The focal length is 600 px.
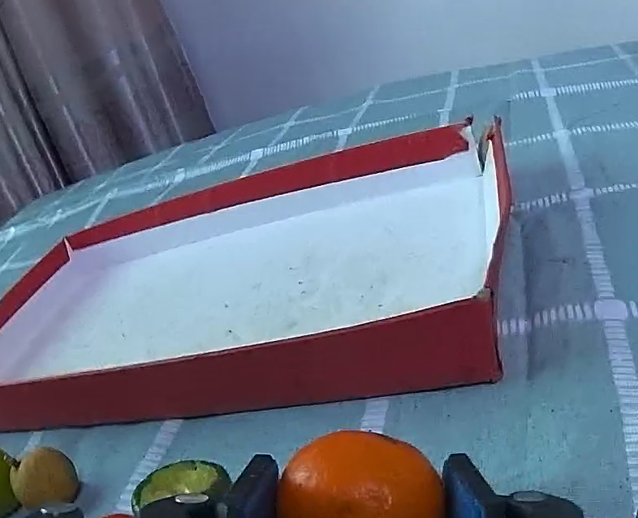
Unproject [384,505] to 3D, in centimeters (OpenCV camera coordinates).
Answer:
(1.3, 5.0, 11.6)

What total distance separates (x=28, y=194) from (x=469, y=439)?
42.72 inches

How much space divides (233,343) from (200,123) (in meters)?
1.289

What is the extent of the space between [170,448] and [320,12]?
1.152m

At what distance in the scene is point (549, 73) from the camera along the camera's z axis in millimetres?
534

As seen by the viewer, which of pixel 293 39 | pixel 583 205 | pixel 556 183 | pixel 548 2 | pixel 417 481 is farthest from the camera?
pixel 293 39

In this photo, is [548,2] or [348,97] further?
[548,2]

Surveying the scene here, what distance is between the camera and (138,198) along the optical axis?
1.937ft

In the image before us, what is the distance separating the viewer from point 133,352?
31.2 cm

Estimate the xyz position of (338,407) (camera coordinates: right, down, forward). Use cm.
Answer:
(0.7, 5.5, 22.0)

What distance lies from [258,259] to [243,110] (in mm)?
1154

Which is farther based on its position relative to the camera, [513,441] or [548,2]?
[548,2]

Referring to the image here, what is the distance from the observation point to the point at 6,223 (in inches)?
31.82

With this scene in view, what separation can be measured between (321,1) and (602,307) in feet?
3.733

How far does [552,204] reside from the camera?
30.3 centimetres

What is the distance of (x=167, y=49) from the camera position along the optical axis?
4.637 ft

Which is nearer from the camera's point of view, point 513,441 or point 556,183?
point 513,441

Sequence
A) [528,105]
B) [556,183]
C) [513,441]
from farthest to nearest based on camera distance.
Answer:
[528,105] > [556,183] > [513,441]

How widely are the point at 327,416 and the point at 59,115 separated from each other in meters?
1.123

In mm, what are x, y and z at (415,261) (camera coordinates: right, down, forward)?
(47, 1, 296)

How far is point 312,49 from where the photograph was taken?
1270 mm

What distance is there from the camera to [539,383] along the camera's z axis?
19.4cm

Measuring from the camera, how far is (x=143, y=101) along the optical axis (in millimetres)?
1378
